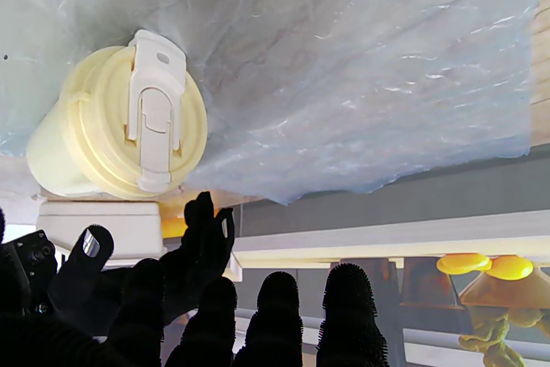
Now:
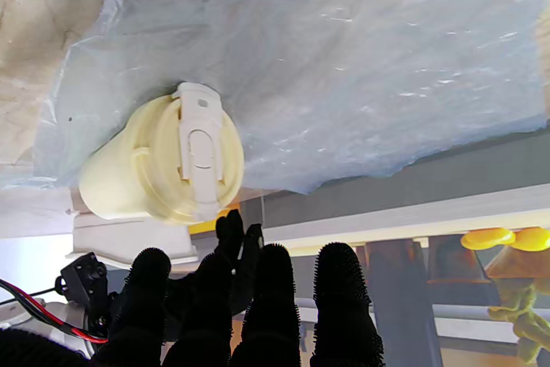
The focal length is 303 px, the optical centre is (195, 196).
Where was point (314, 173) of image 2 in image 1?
[294, 181]
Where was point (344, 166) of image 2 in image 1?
[325, 177]
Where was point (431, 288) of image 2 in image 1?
[404, 311]
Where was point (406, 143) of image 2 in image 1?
[389, 154]
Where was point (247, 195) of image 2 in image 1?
[226, 199]
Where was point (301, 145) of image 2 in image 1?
[280, 142]
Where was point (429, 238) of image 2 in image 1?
[404, 259]
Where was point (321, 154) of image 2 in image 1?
[301, 157]
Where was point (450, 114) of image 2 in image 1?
[435, 123]
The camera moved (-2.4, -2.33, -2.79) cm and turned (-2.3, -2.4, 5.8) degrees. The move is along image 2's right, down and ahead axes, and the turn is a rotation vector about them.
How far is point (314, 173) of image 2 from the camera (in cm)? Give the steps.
Match in image 1: (294, 181)
Lens distortion: small
Without the rotation = (294, 181) rotated by (2.3, 2.4, -5.8) degrees = (306, 158)
Parallax in y = 158 - 173 = -15 px
Pixels from centre = 158 - 196 = -38 px
Depth = (focal length * move down - pixels from centre * move ahead) / parallax = (303 * (-2.33) - (-38) * (-2.79)) / (-15) = (-705.99 - 106.02) / (-15) = -812.01 / (-15) = 54.1 cm
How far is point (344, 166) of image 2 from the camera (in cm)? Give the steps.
Match in image 1: (325, 177)
Lens distortion: small
Without the rotation = (325, 177) rotated by (2.3, 2.4, -5.8) degrees = (338, 150)
Parallax in y = 150 - 166 = -16 px
Pixels from centre = 150 - 196 = -46 px
Depth = (focal length * move down - pixels from centre * move ahead) / parallax = (303 * (-2.33) - (-46) * (-2.79)) / (-16) = (-705.99 - 128.34) / (-16) = -834.33 / (-16) = 52.1 cm
